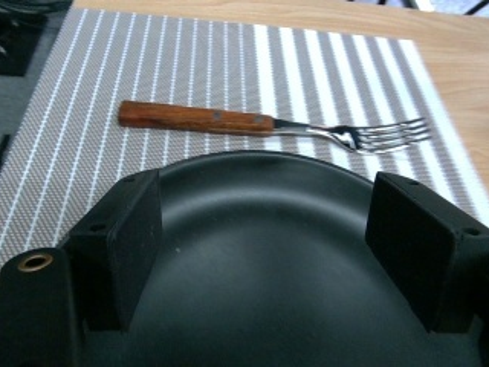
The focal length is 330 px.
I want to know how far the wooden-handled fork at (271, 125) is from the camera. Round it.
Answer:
Estimated at 22 centimetres.
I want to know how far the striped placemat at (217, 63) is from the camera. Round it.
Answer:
Estimated at 26 centimetres.
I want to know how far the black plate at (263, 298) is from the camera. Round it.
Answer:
Estimated at 16 centimetres.
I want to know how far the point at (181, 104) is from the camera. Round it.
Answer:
Estimated at 23 centimetres.
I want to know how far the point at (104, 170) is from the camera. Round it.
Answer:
Estimated at 19 centimetres.
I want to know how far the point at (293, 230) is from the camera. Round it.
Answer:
Estimated at 18 centimetres.
